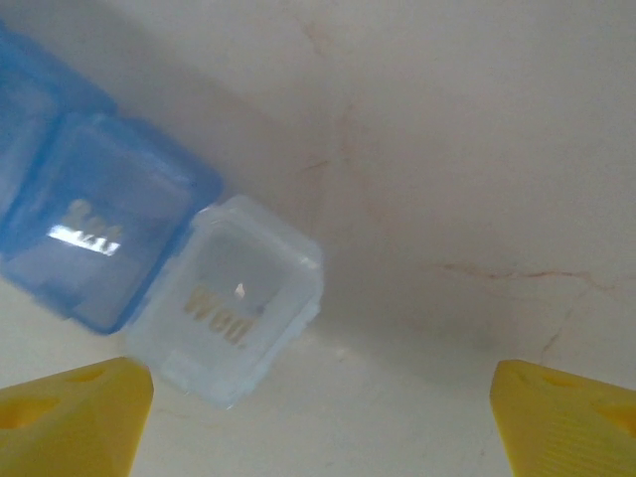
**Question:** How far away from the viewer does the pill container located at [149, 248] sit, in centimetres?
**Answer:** Approximately 8.9 centimetres.

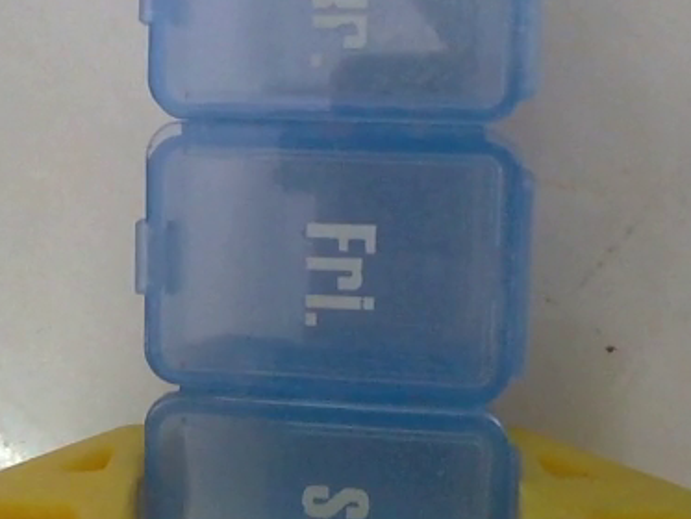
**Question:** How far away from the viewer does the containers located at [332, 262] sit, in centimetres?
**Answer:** Approximately 7.6 centimetres.

